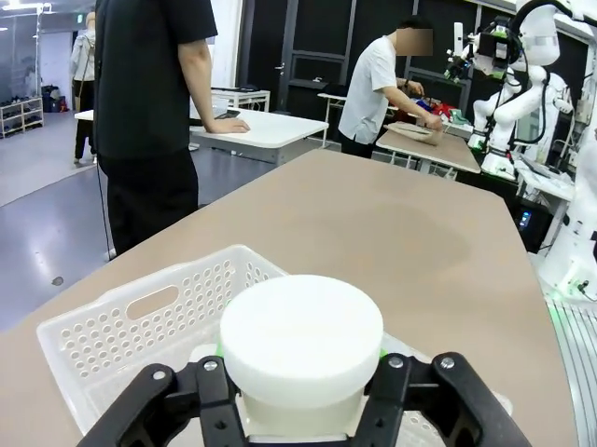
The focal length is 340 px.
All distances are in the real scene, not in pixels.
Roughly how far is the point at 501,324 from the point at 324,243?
10.96 inches

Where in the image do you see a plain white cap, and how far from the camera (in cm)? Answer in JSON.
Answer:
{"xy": [301, 340], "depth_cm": 10.6}

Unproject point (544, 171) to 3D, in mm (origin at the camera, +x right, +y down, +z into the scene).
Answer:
(1717, -407, 1874)

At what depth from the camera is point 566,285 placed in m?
0.646

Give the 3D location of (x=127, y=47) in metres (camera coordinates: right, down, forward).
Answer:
(-0.492, -0.532, 0.789)

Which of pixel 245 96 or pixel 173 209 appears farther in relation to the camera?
pixel 245 96

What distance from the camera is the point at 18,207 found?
2.303 m

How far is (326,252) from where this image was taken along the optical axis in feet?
1.570

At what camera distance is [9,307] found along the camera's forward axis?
4.381 ft

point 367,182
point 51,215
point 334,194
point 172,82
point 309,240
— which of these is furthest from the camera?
point 51,215

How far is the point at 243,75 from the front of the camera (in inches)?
205.44

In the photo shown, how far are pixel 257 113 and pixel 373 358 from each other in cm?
159.9

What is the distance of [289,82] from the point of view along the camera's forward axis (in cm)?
493.7

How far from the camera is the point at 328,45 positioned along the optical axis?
4.485 metres

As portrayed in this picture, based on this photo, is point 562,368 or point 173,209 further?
point 173,209

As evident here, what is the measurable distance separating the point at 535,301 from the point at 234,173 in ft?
10.892

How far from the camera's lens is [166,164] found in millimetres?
986

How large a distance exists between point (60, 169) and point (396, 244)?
399.7cm
